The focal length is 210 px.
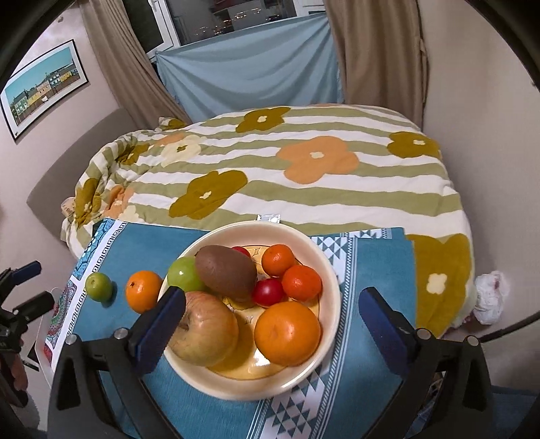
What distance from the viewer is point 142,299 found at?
20.9 cm

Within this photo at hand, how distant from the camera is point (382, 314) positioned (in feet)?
0.257

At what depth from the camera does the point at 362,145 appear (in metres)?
0.663

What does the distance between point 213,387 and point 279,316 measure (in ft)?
0.313

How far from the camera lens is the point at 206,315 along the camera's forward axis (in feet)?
0.504

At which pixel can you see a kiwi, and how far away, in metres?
(226, 272), 0.183 metres

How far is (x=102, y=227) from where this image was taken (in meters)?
0.407

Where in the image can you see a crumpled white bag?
(489, 297)

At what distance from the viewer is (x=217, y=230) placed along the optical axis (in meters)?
0.256

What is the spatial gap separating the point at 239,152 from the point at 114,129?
1224 mm

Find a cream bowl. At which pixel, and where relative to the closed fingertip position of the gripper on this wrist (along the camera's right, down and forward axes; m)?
(331, 270), offset (0.057, 0.002, 0.061)

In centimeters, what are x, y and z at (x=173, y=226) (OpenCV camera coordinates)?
(-31.5, -1.5, 61.7)

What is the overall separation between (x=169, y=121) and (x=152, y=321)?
177.3cm

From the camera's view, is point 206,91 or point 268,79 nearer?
point 268,79

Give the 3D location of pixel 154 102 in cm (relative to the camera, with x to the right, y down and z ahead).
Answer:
(-96.6, -105.9, 126.9)

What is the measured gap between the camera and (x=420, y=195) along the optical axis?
453 millimetres

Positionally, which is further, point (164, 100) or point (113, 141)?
point (164, 100)

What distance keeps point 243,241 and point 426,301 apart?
1.240ft

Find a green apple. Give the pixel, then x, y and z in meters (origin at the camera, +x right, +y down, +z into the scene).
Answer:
[182,274], at (-0.092, 0.045, 0.200)

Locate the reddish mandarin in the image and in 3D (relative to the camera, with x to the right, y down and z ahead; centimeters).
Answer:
(301,282), at (2.9, 4.8, 18.7)

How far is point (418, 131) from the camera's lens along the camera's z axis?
665 mm

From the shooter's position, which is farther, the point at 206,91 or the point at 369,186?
the point at 206,91

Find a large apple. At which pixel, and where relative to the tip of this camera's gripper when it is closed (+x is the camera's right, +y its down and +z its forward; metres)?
(203, 333), offset (-0.055, 0.045, 0.016)
